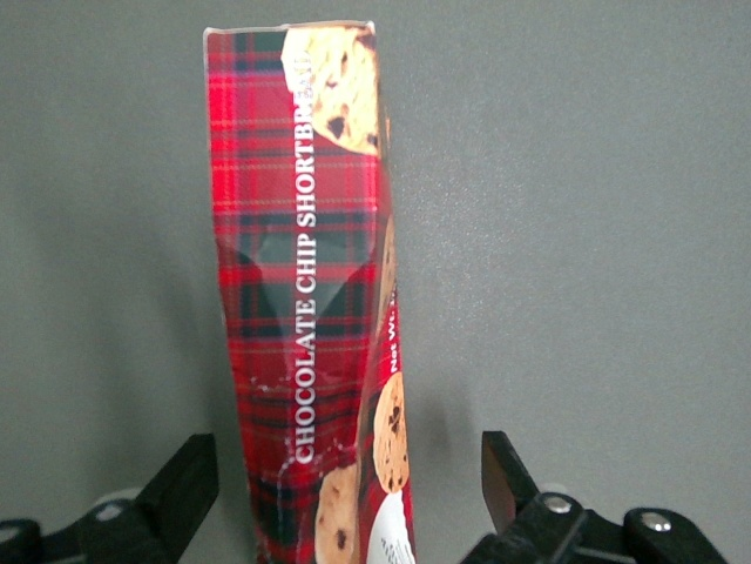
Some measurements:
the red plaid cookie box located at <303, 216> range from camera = 104 mm
